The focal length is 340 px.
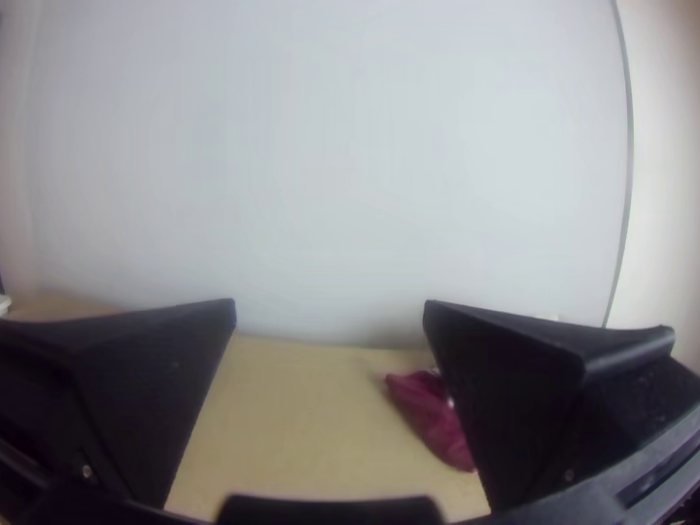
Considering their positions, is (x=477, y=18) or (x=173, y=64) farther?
(x=173, y=64)

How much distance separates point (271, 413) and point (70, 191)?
897 mm

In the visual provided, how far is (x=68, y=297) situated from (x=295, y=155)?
76.0cm

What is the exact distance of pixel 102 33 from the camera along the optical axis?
22.45 inches

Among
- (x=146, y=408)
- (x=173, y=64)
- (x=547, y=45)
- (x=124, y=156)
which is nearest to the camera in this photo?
(x=146, y=408)

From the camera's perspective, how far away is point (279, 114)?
612 millimetres

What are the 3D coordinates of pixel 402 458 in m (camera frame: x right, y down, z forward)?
(0.067, 0.244, 0.358)

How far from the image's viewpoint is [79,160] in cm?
69.8

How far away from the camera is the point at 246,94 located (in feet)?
1.981

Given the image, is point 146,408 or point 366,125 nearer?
point 146,408

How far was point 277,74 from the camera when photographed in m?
0.584

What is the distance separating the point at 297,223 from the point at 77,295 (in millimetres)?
852

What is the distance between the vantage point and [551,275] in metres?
0.652

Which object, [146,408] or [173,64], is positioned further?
[173,64]

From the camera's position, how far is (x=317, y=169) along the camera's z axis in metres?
0.642

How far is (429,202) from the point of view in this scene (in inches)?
25.14

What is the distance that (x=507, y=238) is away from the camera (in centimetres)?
64.1

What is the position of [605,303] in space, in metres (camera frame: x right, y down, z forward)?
(0.636, 0.125, 0.651)

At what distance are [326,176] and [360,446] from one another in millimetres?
489

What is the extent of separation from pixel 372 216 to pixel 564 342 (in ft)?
2.019

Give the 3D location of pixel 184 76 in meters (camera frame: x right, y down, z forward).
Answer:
(-0.373, -0.411, 0.598)

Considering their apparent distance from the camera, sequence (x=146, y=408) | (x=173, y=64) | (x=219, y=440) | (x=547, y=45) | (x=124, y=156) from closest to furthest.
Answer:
(x=146, y=408)
(x=219, y=440)
(x=547, y=45)
(x=173, y=64)
(x=124, y=156)

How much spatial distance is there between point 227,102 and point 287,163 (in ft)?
0.627
